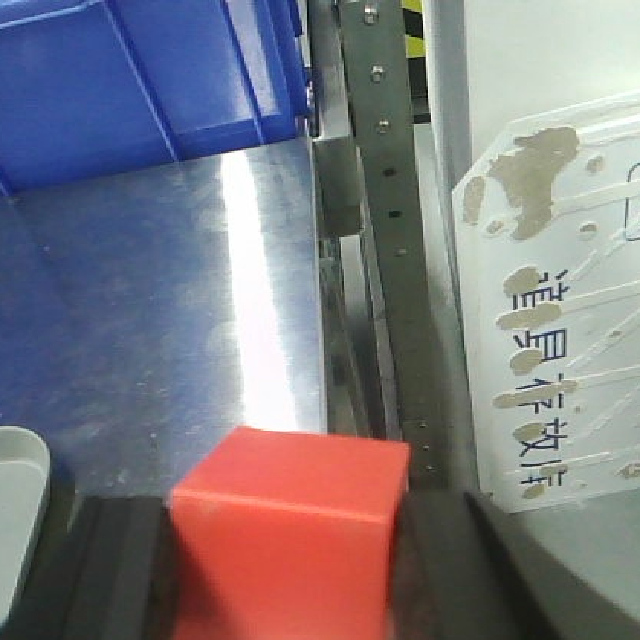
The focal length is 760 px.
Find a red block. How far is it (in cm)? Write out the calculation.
Location: (283, 573)
Opposite edges: (179, 561), (390, 582)
Size in pixels = sqrt((390 - 179)^2 + (582 - 561)^2) = 212 px
True size: about 3.1 cm
Distance from the camera = focal length * true size / size in pixels = 760 * 3.1 / 212 = 11.1 cm
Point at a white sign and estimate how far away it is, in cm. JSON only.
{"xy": [604, 292], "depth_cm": 83.5}
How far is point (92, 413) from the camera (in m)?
0.378
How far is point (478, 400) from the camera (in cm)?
93.5
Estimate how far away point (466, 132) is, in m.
0.758
